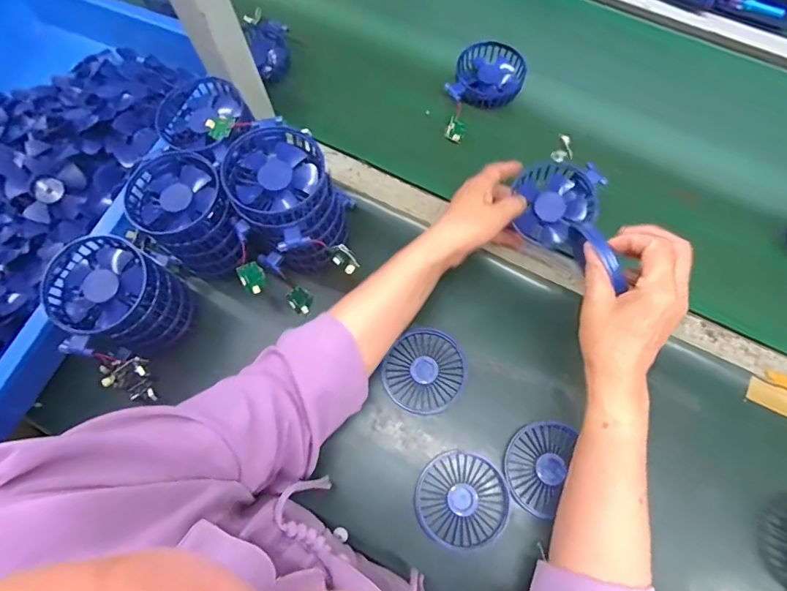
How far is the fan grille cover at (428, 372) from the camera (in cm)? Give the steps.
Endpoints: (423, 328), (423, 416)
Real size: about 9.5 cm
Size in pixels = 416 - 328 = 88 px
Focal length: about 460 px
Distance from the camera = focal length * real size / size in pixels = 460 * 9.5 / 88 = 49.7 cm
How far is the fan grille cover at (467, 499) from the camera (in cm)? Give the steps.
Endpoints: (460, 450), (460, 550)
Real size: about 9.9 cm
Size in pixels = 550 - 450 = 100 px
Distance from the camera = focal length * real size / size in pixels = 460 * 9.9 / 100 = 45.5 cm
